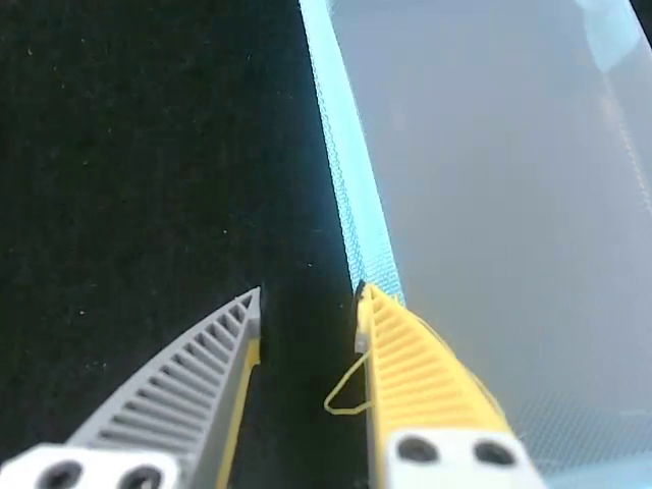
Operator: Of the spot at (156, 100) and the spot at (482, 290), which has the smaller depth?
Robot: spot at (482, 290)
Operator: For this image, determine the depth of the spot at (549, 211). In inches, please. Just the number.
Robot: 6.5
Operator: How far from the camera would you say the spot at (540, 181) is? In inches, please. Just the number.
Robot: 6.6
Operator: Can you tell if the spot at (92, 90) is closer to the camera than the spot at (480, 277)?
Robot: No.
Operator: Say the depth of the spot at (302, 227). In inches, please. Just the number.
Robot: 6.8
